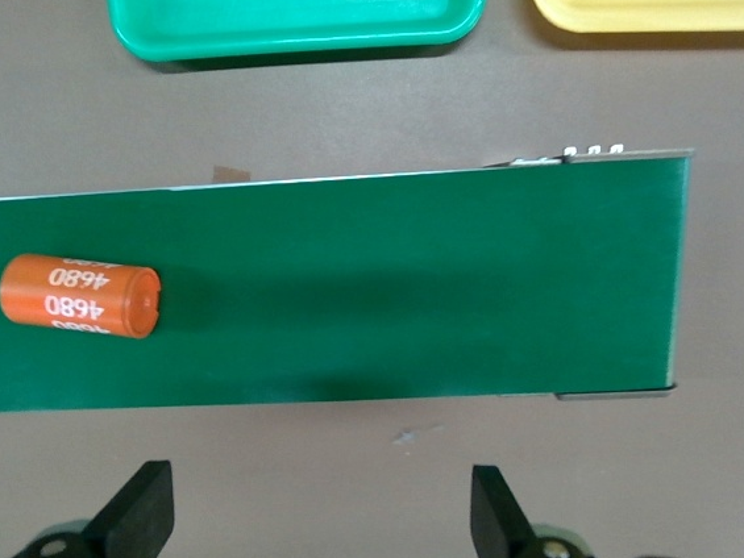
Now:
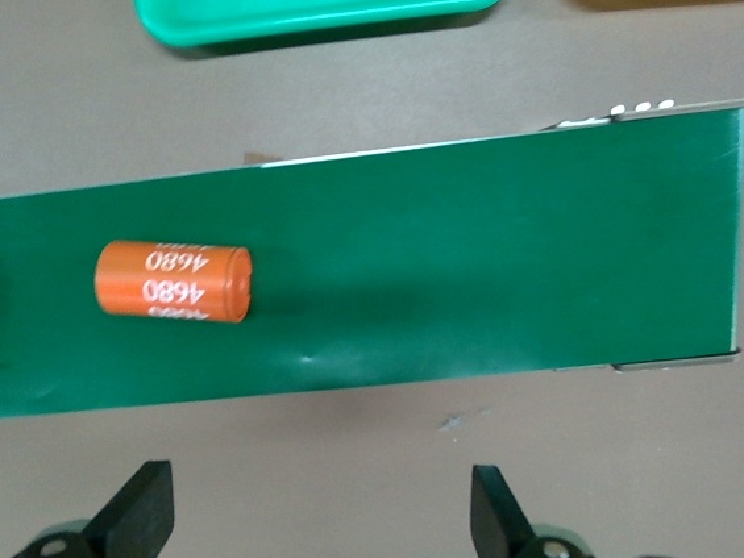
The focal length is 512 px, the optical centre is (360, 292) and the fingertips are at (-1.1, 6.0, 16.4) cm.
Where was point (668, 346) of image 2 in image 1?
[607, 379]
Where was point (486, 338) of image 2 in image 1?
[424, 365]
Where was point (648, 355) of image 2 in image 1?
[588, 387]
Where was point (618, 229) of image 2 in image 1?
[562, 266]
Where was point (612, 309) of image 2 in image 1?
[555, 342]
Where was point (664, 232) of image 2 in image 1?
[607, 271]
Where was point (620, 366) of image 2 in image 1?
[562, 395]
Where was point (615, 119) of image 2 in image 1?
[566, 160]
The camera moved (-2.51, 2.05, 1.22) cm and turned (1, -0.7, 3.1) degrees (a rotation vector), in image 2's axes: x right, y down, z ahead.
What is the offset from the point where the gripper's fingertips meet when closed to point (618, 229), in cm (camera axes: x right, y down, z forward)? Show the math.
In image 1: (562, 266)
Lens distortion: small
Without the rotation = (562, 266) rotated by (-1, 0.7, -3.1) degrees = (568, 264)
Disparity in x = 568 - 618 = -50 px
Pixels from centre = 568 - 360 = 208 px
Depth = (focal length * move right - pixels from centre * move ahead) / disparity = (512 * (-2.51) - 208 * 1.22) / (-50) = (-1285.12 - 253.76) / (-50) = -1538.88 / (-50) = 30.8 cm
Right of the camera ≈ 15.7 cm
Down from the camera ≈ -3.9 cm
From the fingertips = (right, down, depth) - fingertips = (15.7, -3.9, 30.8) - (-1.1, 6.0, 16.4) = (16.8, -9.9, 14.4) cm
Would the fingertips close on that exact spot? no
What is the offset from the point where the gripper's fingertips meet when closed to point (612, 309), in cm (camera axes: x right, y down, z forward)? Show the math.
In image 1: (555, 342)
Lens distortion: small
Without the rotation = (555, 342) rotated by (-1, 0.7, -3.1) degrees = (565, 340)
Disparity in x = 565 - 612 = -47 px
Pixels from centre = 565 - 360 = 205 px
Depth = (focal length * move right - pixels from centre * move ahead) / disparity = (512 * (-2.51) - 205 * 1.22) / (-47) = (-1285.12 - 250.1) / (-47) = -1535.22 / (-47) = 32.7 cm
Right of the camera ≈ 16.3 cm
Down from the camera ≈ 1.1 cm
From the fingertips = (right, down, depth) - fingertips = (16.3, 1.1, 32.7) - (-1.1, 6.0, 16.4) = (17.4, -4.9, 16.3) cm
Would the fingertips close on that exact spot? no
